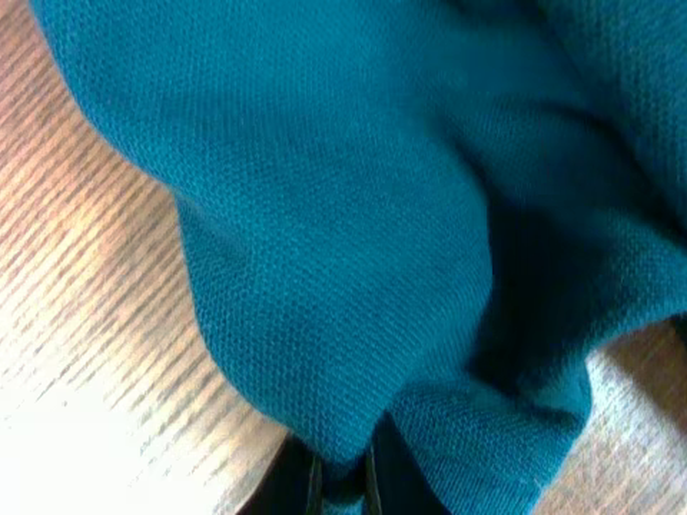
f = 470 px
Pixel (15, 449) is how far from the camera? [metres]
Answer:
0.096 m
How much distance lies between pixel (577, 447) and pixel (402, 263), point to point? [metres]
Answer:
0.063 m
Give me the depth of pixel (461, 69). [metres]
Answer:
0.104 m
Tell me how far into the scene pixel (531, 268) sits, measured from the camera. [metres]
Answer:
0.102 m
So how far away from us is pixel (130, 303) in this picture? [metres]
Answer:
0.099 m
